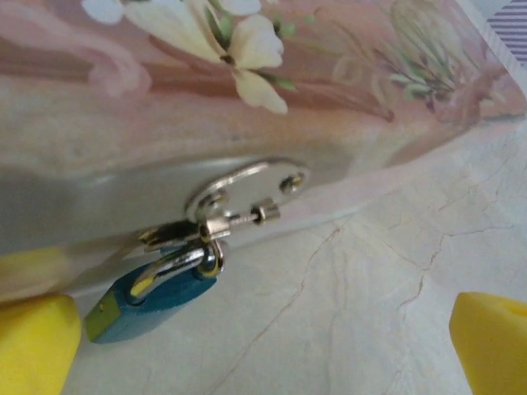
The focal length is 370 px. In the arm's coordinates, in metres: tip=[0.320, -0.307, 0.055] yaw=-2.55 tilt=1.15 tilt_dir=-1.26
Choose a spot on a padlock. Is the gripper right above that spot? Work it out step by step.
Padlock: at (148, 294)
Going straight down, the gripper lands at: (204, 340)
Offset right in the image ≈ -0.030 m
Offset up in the image ≈ 0.001 m
Image right, in the arm's axes = (cos(yaw), sin(yaw)) = (cos(-2.55), sin(-2.55)) = (-0.830, -0.558)
Image up, in the arm's axes = (-sin(yaw), cos(yaw)) = (0.558, -0.830)
Move = offset right * image right + offset up * image up = -0.030 * (-0.830, -0.558) + 0.001 * (0.558, -0.830) = (0.025, 0.016) m
New position = tip + move = (0.320, -0.307) + (0.025, 0.016) = (0.345, -0.291) m
Distance to move = sqrt(0.025^2 + 0.016^2) = 0.030 m
Lined up (within 0.02 m)? 0.030 >= 0.02, so no
